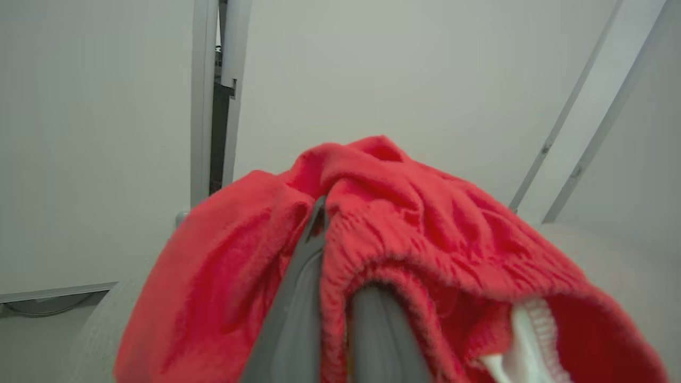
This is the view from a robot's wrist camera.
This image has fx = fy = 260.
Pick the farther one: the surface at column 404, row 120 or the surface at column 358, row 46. surface at column 404, row 120
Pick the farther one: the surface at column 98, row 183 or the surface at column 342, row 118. surface at column 342, row 118
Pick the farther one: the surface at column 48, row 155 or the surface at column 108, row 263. surface at column 108, row 263
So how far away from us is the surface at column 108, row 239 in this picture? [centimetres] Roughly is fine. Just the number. 47
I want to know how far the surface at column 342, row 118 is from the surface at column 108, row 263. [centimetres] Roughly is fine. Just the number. 55
